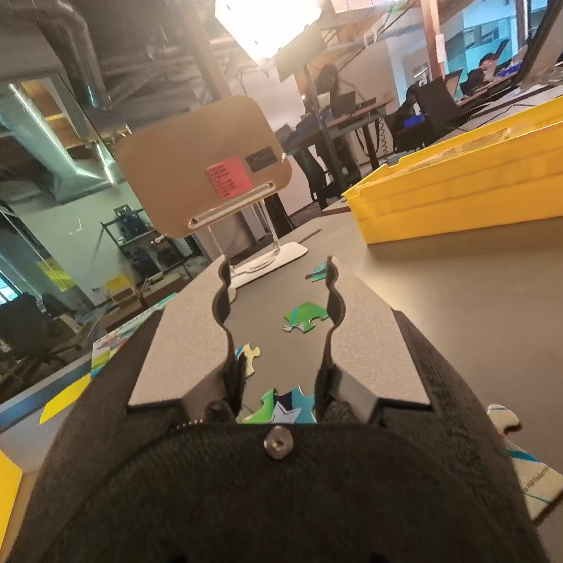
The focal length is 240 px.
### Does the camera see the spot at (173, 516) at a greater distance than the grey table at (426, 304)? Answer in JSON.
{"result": false}

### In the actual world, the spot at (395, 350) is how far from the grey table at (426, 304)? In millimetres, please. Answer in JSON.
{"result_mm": 195}

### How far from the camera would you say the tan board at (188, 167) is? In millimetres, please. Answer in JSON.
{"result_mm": 516}

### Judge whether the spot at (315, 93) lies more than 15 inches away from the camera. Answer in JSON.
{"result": true}

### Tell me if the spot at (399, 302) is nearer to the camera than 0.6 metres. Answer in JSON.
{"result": true}

